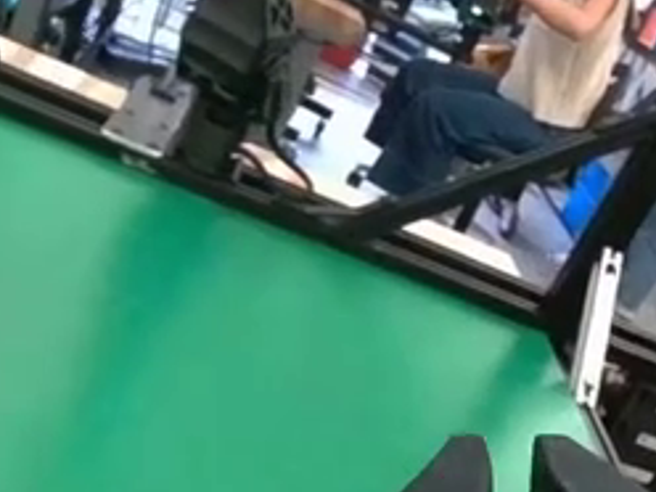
Judging by eye, pixel [580, 390] is twenty-eight inches from the camera.
The straight-line distance between pixel [199, 443] and pixel [580, 390] is fifteen inches.
The estimated depth of pixel [199, 443] from the camera is eighteen inches.
Measured from the camera, pixel [609, 403] is thirty-two inches away.
Pixel [403, 477] appears at a camera distance of twenty inches.
The distance between the lens and pixel [205, 1] is twenty-eight inches.
In this image, the depth of pixel [556, 149] is roughly thirty inches.
